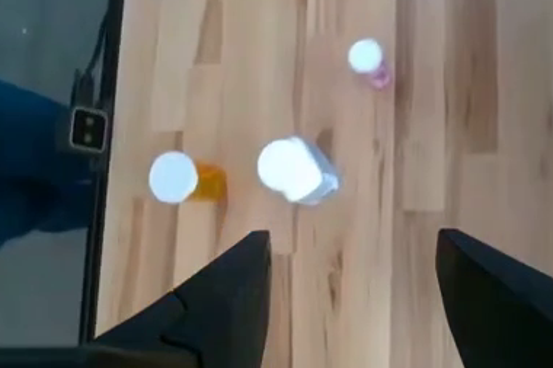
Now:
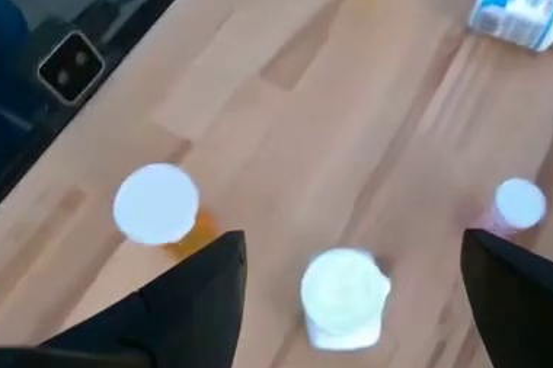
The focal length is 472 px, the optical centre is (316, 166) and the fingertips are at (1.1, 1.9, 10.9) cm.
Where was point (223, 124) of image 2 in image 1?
[192, 107]
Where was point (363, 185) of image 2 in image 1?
[291, 92]
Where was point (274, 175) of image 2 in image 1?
[237, 120]
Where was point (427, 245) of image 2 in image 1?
[347, 107]
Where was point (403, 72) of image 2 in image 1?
[281, 3]
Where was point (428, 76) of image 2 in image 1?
out of view
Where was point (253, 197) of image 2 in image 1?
[233, 139]
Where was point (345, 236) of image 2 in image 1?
[296, 130]
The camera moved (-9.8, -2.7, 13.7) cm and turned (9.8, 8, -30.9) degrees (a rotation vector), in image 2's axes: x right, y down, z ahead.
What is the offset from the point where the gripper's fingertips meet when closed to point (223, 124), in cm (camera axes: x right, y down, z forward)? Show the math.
In image 1: (192, 107)
Lens distortion: small
Without the rotation = (192, 107) rotated by (-9.8, -8, 30.9) degrees = (153, 109)
Disparity in x = 153 - 223 = -70 px
Pixels from centre = 153 - 316 = -163 px
Depth = (focal length * move right - pixels from centre * move ahead) / disparity = (472 * (-9.8) - (-163) * 13.7) / (-70) = (-4625.6 - (-2233.1)) / (-70) = -2392.5 / (-70) = 34.2 cm
Right of the camera = (x - centre x) * depth / focal length = (223 - 316) * 34.2 / 472 = -6.7 cm
Down from the camera = (y - centre y) * depth / focal length = (124 - 166) * 34.2 / 472 = -3.0 cm
Offset = (right, down, depth) - fingertips = (-6.7, -3.0, 34.2) - (1.1, 1.9, 10.9) = (-7.8, -4.9, 23.3) cm
If I closed now, would that point be between the fingertips? no
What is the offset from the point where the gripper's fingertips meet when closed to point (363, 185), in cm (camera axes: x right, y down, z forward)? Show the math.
In image 1: (291, 92)
Lens distortion: small
Without the rotation = (291, 92) rotated by (-9.8, -8, 30.9) degrees = (248, 150)
Disparity in x = 248 - 363 = -115 px
Pixels from centre = 248 - 316 = -68 px
Depth = (focal length * move right - pixels from centre * move ahead) / disparity = (472 * (-9.8) - (-68) * 13.7) / (-115) = (-4625.6 - (-931.6)) / (-115) = -3694 / (-115) = 32.1 cm
Right of the camera = (x - centre x) * depth / focal length = (363 - 316) * 32.1 / 472 = 3.2 cm
Down from the camera = (y - centre y) * depth / focal length = (185 - 166) * 32.1 / 472 = 1.3 cm
Offset = (right, down, depth) - fingertips = (3.2, 1.3, 32.1) - (1.1, 1.9, 10.9) = (2.1, -0.6, 21.2) cm
If I closed now, would that point be between the fingertips? no
